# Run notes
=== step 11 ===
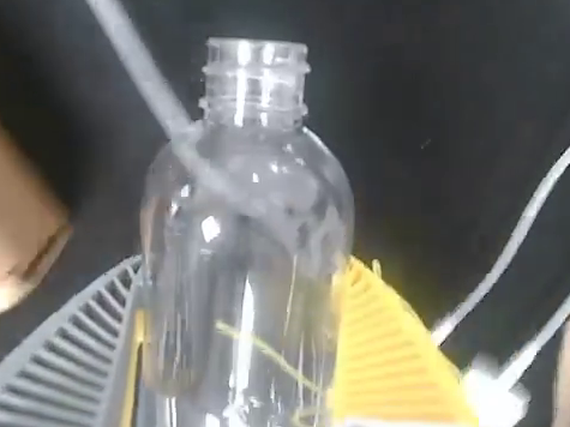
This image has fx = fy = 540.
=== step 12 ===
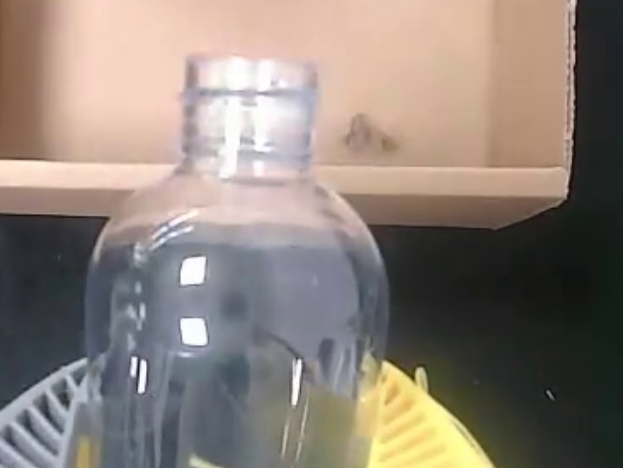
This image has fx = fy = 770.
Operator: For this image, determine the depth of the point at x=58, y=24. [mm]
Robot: approximately 240 millimetres
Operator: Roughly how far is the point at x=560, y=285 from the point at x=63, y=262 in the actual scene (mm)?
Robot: approximately 145 millimetres
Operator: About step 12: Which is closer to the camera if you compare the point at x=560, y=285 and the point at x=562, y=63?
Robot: the point at x=562, y=63
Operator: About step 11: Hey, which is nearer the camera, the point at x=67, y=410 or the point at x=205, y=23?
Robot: the point at x=67, y=410
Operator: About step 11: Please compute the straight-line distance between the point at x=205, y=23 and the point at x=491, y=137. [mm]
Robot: approximately 102 millimetres
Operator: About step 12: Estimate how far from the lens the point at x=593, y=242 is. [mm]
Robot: approximately 231 millimetres
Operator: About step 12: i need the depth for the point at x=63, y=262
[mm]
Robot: approximately 229 millimetres
